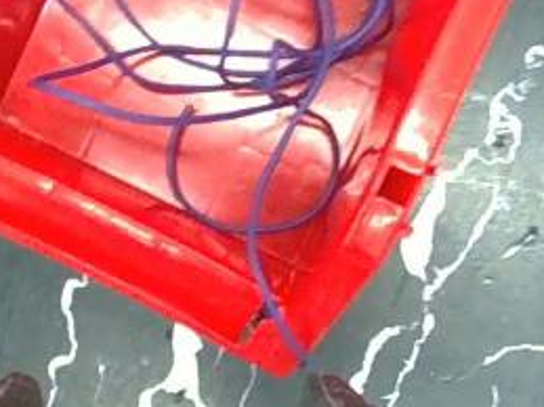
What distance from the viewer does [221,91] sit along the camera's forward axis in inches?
10.36

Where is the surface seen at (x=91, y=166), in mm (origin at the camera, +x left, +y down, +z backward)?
(53, -10, -263)

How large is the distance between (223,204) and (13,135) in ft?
0.20

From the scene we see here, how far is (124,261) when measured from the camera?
0.762 feet

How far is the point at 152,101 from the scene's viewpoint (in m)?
0.26

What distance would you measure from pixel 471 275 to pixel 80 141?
0.12 m

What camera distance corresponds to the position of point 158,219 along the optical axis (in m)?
0.24

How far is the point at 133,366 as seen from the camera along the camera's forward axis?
27.0cm

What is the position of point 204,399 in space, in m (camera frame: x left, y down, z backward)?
(0.021, 0.059, -0.270)

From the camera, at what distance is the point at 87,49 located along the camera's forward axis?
26.2 centimetres

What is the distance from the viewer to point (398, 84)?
0.21 meters

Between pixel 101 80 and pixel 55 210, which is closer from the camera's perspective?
pixel 55 210

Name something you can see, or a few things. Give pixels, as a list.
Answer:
- purple cable [269,89]

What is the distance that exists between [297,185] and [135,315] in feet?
0.20

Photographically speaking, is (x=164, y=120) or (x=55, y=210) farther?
(x=164, y=120)

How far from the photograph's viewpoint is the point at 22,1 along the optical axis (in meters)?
0.24

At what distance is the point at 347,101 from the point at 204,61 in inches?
1.65
